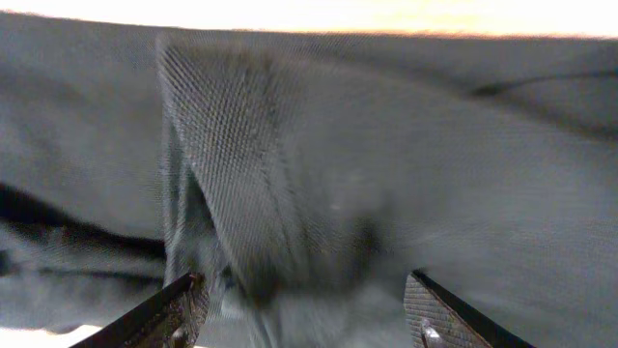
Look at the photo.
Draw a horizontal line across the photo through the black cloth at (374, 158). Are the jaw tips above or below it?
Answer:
The jaw tips appear below the black cloth at (374, 158) in the photo.
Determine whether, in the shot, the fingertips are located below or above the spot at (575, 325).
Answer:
The fingertips appear above the spot at (575, 325) in the shot.
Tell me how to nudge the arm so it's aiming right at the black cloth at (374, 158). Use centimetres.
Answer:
2.6 cm to the right and 2.6 cm up in the gripper's frame.
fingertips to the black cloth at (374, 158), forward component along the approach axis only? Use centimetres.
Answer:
Approximately 4.0 cm.
